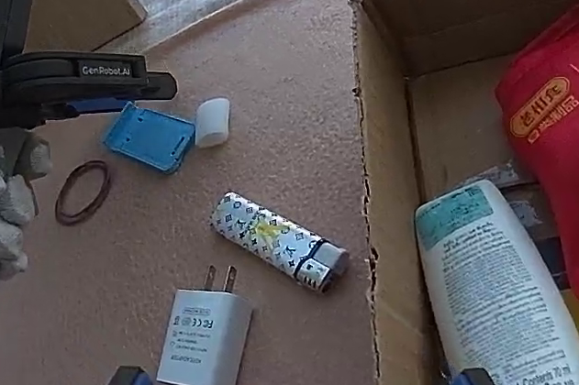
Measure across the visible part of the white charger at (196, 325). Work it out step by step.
Actual size ≈ 3.8 cm
Opposite edges: (169, 319), (246, 337)
Size in the image = √((246 − 169)² + (337 − 319)²) = 79 px
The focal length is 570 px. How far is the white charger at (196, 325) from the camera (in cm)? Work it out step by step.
Depth = focal length × actual size / size in the image = 570 × 3.8 / 79 = 27.4 cm
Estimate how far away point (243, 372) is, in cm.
26.5
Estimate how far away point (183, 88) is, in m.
0.383
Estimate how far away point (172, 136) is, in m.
0.359
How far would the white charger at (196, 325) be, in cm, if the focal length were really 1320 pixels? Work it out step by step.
Depth = focal length × actual size / size in the image = 1320 × 3.8 / 79 = 63.5 cm
